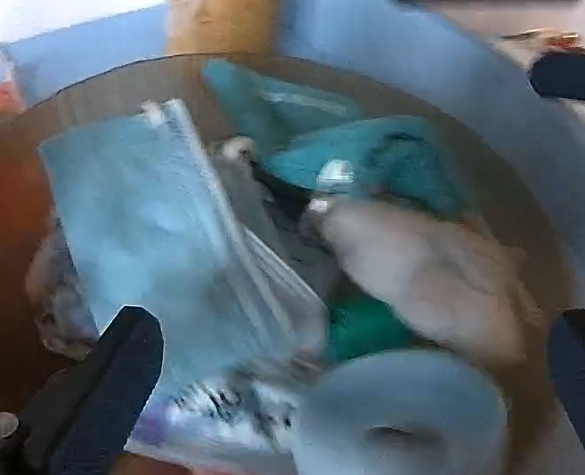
1. Which one is more in the foreground, the basket located at (0,150) or the spot at (206,151)?
the spot at (206,151)
2. Is it more than 0.56 m from the camera to the spot at (487,212)? (Y/N)
N
3. depth from camera for the spot at (565,85)
[meters]
0.17 m
4. Camera-wise, the spot at (563,212) or the spot at (252,110), which is closer?
the spot at (252,110)
5. is the spot at (77,198) closer than 0.11 m to the camera
(Y/N)
N
6. What's the distance to the spot at (496,77) from the camera position (meters)?
0.35 m
